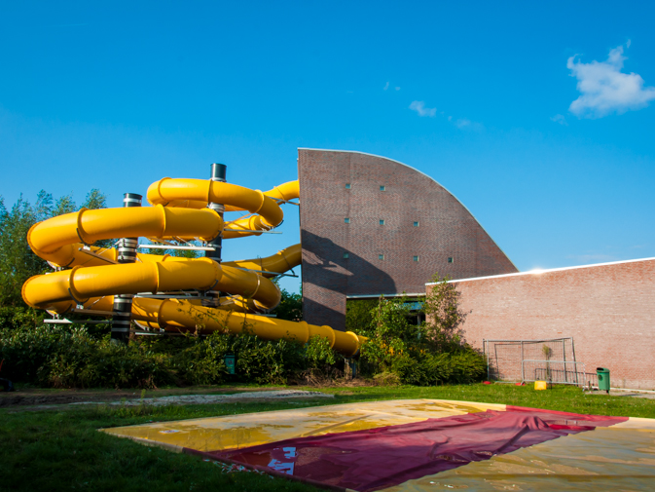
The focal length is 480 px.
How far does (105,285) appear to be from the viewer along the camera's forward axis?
14022 millimetres

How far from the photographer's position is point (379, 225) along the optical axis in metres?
27.6

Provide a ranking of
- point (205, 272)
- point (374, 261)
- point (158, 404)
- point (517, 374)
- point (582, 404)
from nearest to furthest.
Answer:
point (158, 404), point (582, 404), point (205, 272), point (517, 374), point (374, 261)

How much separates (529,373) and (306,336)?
9997 mm

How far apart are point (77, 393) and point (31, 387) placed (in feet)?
6.07

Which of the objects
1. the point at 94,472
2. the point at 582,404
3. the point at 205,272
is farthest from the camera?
the point at 205,272

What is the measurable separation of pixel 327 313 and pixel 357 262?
3.38 metres

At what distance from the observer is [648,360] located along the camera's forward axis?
17.6 meters

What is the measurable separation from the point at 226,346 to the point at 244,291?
2386 millimetres

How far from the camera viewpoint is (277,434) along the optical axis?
6499 mm

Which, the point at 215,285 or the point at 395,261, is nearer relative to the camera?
the point at 215,285

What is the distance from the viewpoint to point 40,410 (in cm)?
856

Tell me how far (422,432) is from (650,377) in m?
15.0

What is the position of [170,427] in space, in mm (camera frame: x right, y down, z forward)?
(-2226, 2573, 6806)

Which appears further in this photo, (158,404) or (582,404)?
(582,404)

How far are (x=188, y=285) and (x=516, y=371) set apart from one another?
14.9 m

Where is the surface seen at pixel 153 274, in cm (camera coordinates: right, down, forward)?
(-525, 85, 1444)

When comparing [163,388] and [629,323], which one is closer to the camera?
[163,388]

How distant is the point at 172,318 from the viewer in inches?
683

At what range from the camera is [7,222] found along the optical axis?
29591mm

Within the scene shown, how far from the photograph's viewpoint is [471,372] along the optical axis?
2074 cm

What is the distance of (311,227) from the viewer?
26.5m

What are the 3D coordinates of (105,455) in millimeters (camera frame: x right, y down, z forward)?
(-2264, 2135, 4892)
